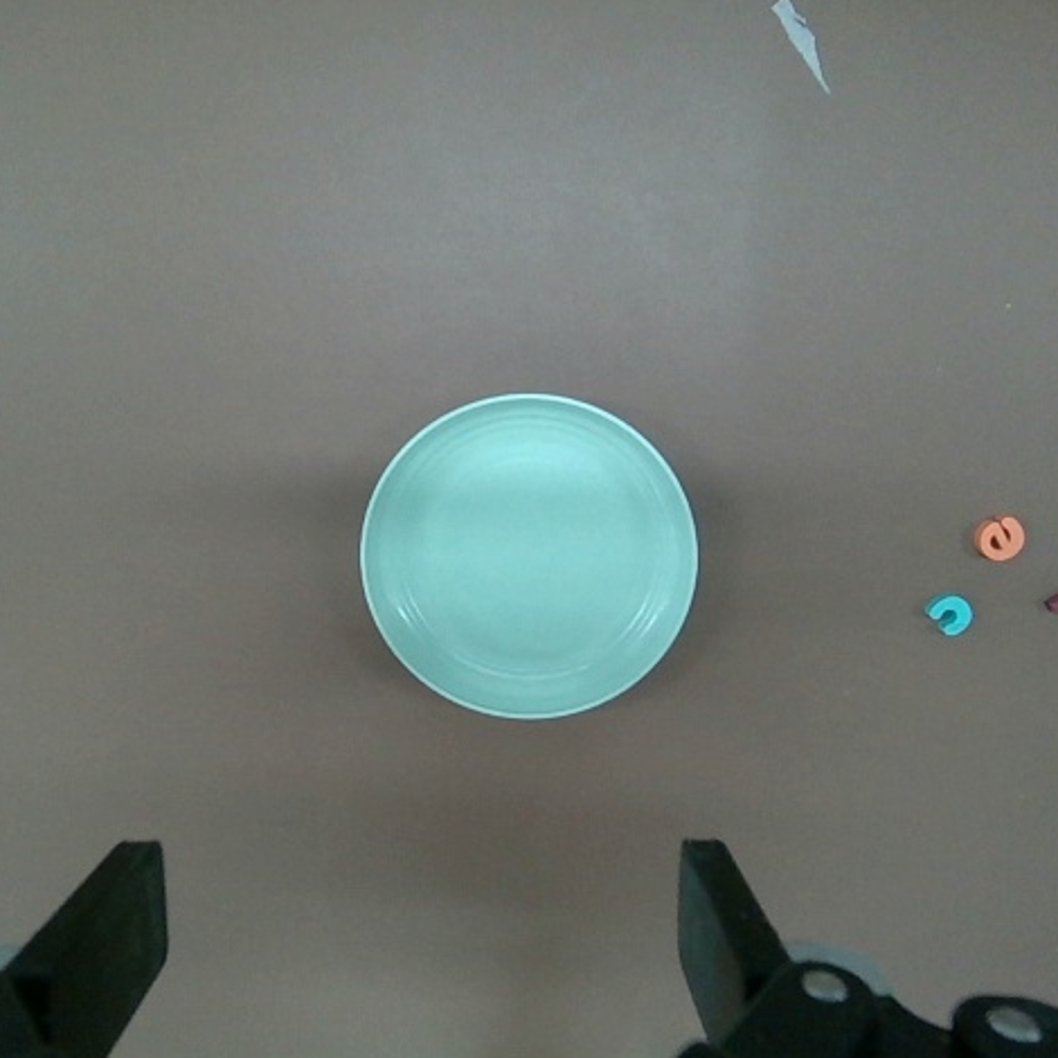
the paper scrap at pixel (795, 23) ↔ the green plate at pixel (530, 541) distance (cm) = 32
